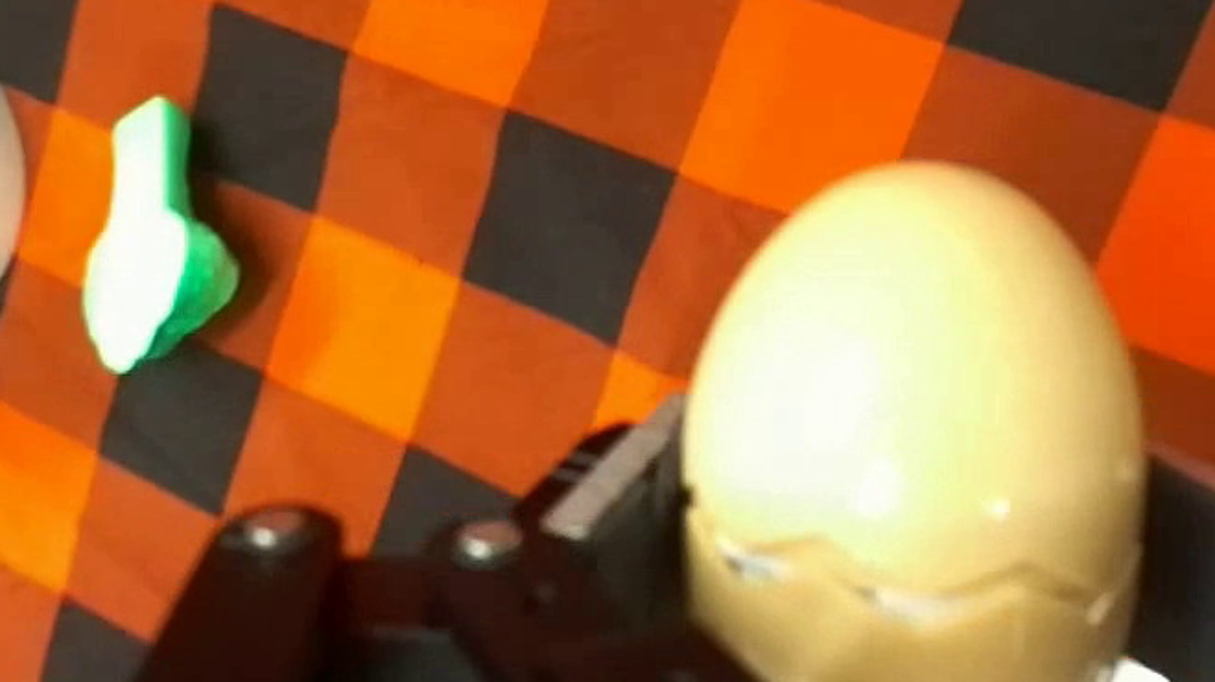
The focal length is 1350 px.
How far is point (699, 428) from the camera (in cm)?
14.6
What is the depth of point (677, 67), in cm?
28.5
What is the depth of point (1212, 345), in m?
0.251
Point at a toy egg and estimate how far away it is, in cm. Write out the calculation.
Pixel: (909, 402)
Opposite edges: (681, 465), (1143, 455)
Span in the image = √((1143 - 681)² + (465 - 455)²) = 462 px
Real span ≈ 4.8 cm
Distance = focal length × real span / span in the image = 1350 × 4.8 / 462 = 14.0 cm
